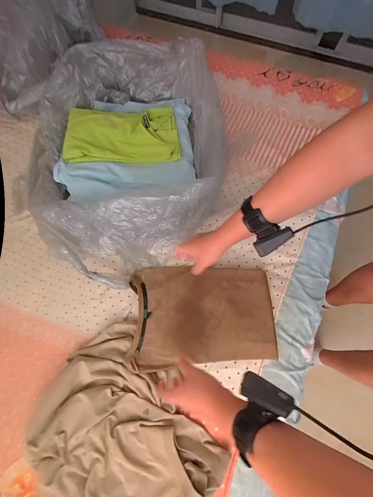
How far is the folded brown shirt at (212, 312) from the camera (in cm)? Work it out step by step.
Endpoints: (128, 353), (277, 352)
Physical size: about 39.2 cm
Apparent size = sqrt((277 - 128)^2 + (353 - 352)^2) = 149 px
Focal length: about 220 px
Distance = focal length * physical size / apparent size = 220 * 39.2 / 149 = 57.9 cm
